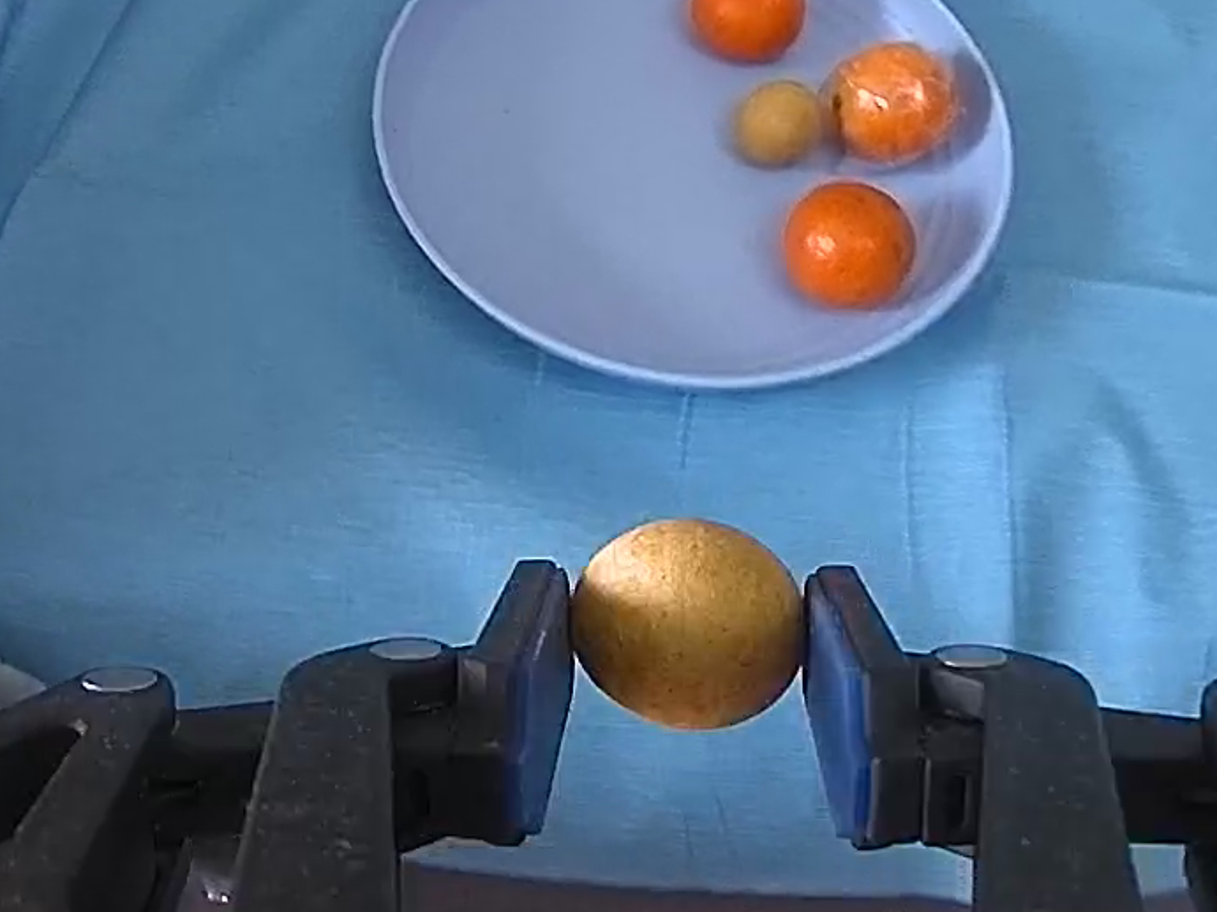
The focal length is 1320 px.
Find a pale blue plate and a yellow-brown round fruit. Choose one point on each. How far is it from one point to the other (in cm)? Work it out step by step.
Pale blue plate: pixel (558, 161), depth ≈ 40.8 cm
Yellow-brown round fruit: pixel (686, 614), depth ≈ 13.2 cm
Difference in the image plane ≈ 8.3 cm
Depth difference = 40.8 - 13.2 = 27.6 cm
Distance = sqrt(difference in the image plane^2 + depth difference^2) = sqrt(8.3^2 + 27.6^2) = 28.8 cm
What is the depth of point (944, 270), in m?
0.39
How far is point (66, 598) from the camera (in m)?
0.32
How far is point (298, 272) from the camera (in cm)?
38.2
